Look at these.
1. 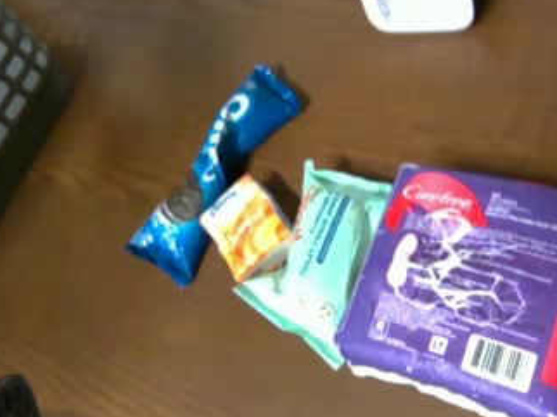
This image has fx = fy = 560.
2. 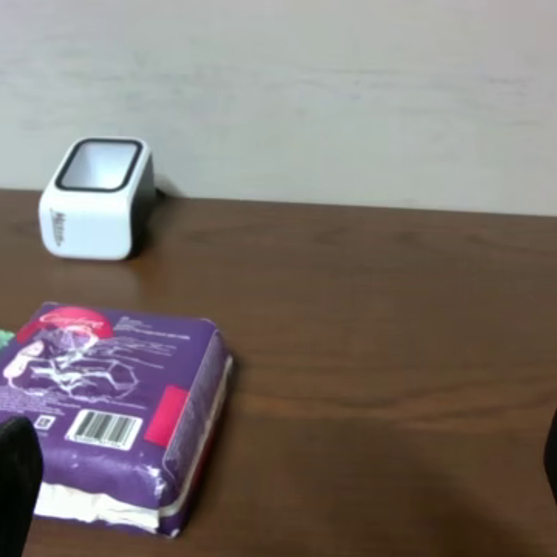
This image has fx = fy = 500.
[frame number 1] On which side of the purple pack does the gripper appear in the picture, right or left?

left

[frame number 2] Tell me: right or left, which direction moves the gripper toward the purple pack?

left

